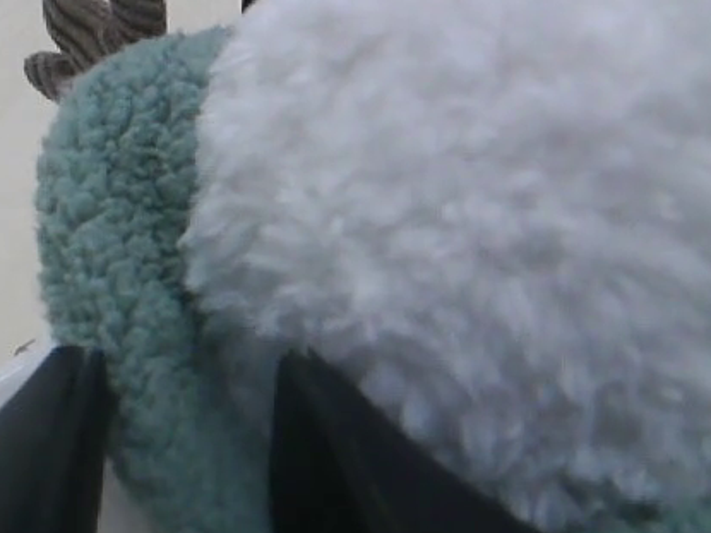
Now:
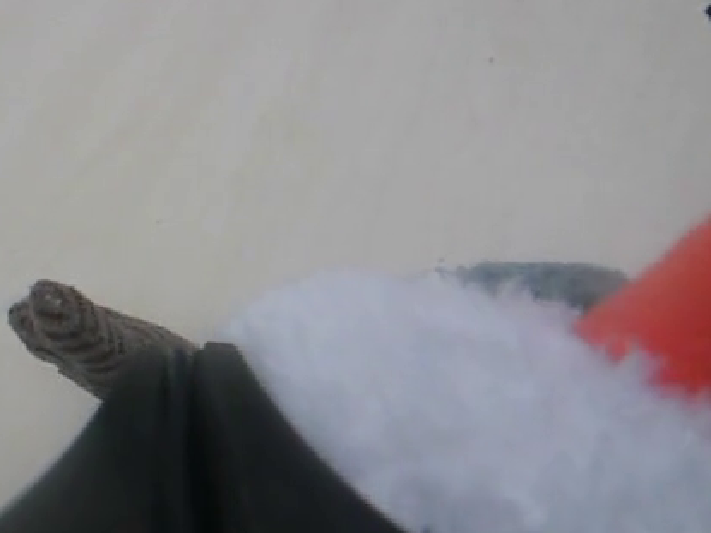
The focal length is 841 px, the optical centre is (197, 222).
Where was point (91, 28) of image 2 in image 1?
out of view
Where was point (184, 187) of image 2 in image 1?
[25, 144]
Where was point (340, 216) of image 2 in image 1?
hidden
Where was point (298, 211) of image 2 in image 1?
hidden
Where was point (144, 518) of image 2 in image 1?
on the gripper
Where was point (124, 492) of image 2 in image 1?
on the gripper
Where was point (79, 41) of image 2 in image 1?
out of view
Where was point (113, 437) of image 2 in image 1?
on the gripper
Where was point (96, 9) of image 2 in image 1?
out of view
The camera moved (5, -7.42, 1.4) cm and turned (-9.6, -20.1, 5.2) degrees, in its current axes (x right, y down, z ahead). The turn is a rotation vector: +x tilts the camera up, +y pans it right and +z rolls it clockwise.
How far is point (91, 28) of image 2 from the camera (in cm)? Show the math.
Same point in image 1: out of view, so can't triangulate
Depth ≈ 39.5 cm
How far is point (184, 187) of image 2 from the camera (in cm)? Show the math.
Same point in image 1: (25, 144)
Lens distortion: small
Without the rotation = (25, 144) rotated by (9.6, 20.1, -5.2) degrees = (310, 1)
Shift in y = 1 - 187 = -186 px
Pixels from centre = 1 - 222 = -221 px
Depth = (focal length · move down - pixels from centre · move ahead) / shift = (841 · (-7.42) - (-221) · 1.4) / (-186) = (-6240.22 - (-309.4)) / (-186) = -5930.82 / (-186) = 31.9 cm
